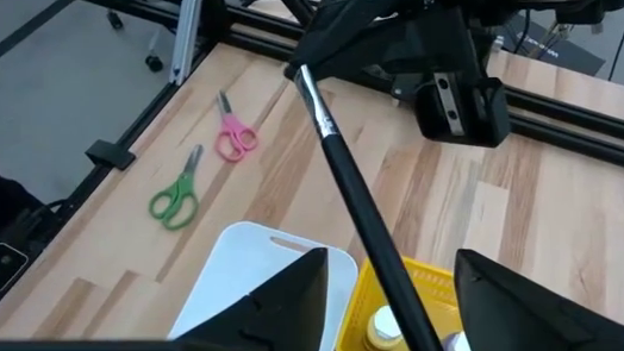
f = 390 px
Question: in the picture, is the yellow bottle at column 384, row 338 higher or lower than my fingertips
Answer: lower

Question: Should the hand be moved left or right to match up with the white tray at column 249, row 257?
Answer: left

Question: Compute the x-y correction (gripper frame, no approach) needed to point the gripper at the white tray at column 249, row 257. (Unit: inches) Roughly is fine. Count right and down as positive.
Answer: [-5, 6]

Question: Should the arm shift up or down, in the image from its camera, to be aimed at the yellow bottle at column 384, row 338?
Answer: down

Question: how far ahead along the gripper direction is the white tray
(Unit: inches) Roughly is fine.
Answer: 11

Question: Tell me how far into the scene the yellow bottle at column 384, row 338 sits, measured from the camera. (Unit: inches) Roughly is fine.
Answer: 13

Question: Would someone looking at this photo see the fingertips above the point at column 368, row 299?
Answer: yes

